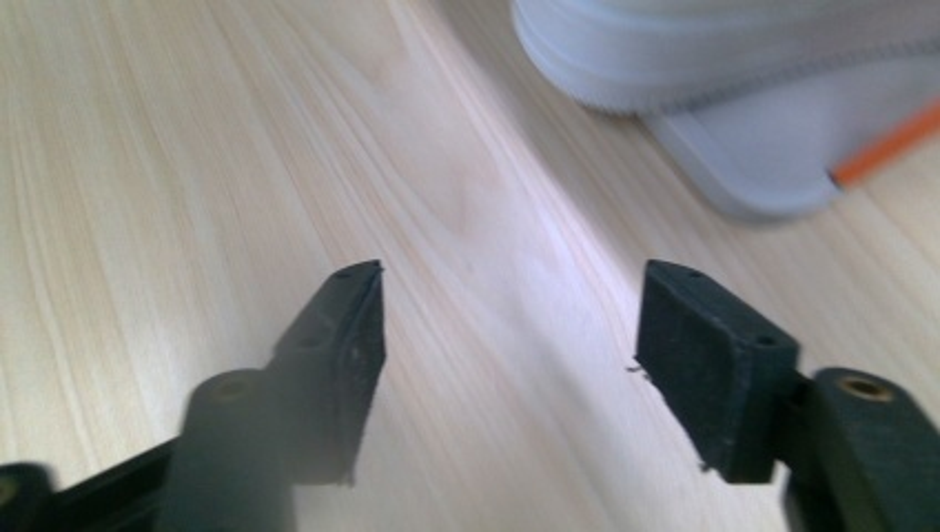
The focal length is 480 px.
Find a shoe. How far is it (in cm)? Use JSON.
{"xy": [641, 56], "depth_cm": 18.1}
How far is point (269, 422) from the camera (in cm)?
6.2
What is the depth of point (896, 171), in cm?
17.0
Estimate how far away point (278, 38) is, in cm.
21.8
